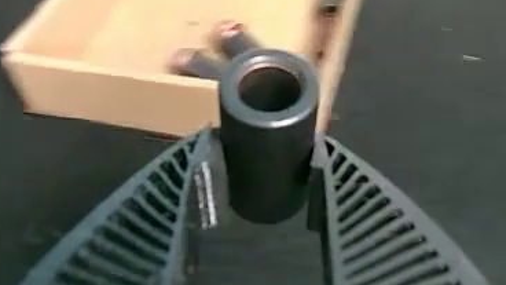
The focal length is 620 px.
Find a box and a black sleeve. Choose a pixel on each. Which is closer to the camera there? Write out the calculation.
Box: at (69, 33), depth ≈ 34.2 cm
Black sleeve: at (266, 125), depth ≈ 10.7 cm
Depths: 10.7 < 34.2
Answer: black sleeve
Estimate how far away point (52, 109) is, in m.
0.32
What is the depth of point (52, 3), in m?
0.33
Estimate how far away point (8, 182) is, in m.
0.30
